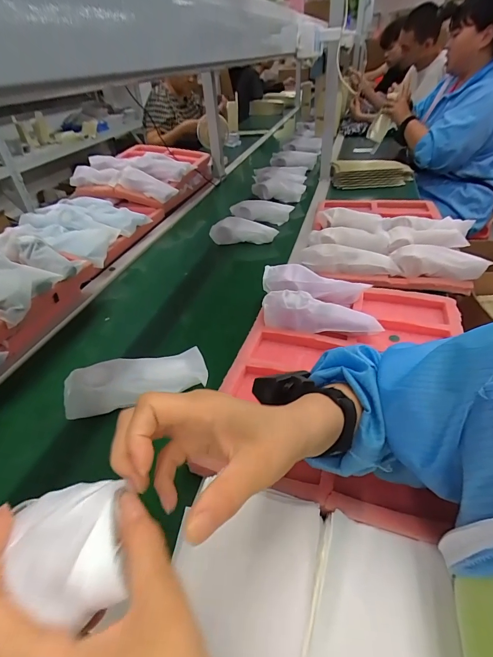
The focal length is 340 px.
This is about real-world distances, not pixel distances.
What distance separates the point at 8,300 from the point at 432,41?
2.221m

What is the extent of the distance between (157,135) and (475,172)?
162.0 cm

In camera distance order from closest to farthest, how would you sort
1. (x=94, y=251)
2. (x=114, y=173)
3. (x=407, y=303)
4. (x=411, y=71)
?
(x=407, y=303), (x=94, y=251), (x=114, y=173), (x=411, y=71)

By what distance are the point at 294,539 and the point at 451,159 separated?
1384 millimetres

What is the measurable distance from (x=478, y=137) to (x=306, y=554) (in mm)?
1418

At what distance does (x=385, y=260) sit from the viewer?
70.1cm

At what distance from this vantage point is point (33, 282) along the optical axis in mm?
598

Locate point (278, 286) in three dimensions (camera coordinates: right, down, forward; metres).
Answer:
(0.059, -0.077, 0.629)

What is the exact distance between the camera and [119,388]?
18.92 inches

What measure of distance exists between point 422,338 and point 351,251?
246 mm

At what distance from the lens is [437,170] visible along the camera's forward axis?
1.262m

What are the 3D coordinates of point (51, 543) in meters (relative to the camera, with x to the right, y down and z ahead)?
(-0.086, 0.095, 0.149)

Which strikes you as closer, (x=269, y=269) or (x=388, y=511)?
(x=388, y=511)

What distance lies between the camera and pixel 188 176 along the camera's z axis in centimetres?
117.0

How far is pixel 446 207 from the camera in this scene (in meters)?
1.299

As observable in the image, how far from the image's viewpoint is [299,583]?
0.310m

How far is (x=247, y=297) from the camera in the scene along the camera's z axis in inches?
40.67

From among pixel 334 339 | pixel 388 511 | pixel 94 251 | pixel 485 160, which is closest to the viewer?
pixel 388 511

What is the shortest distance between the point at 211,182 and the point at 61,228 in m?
0.640

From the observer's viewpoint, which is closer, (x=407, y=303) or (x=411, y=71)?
(x=407, y=303)

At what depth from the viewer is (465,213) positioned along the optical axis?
131.0cm

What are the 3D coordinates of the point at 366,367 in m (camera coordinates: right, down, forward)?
(0.122, 0.040, 0.346)

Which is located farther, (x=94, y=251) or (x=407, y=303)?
(x=94, y=251)
